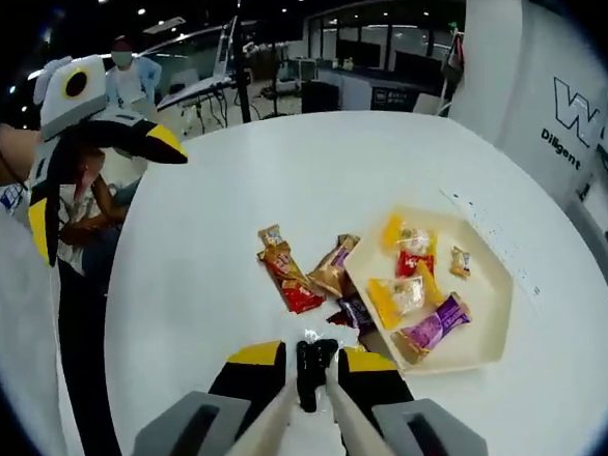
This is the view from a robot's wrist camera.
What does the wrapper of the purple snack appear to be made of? It appears to be made of shiny plastic film.
Let me know the depth of the cream hexagonal tray located at (484, 345). Report lengths in centimeters. Reply in plain English. The range from the camera to the cream hexagonal tray located at (484, 345) is 14.4 cm.
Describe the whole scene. A white table holds a cream tray with several wrapped snacks in it, and more wrapped snacks lie on the table beside it. Black and yellow gripper fingers reach in from the bottom, and another robot gripper is visible at the left. People, desks and equipment can be seen in the room behind the table.
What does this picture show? It shows a robot gripper working over a white table with wrapped snacks, some of them in a cream tray.
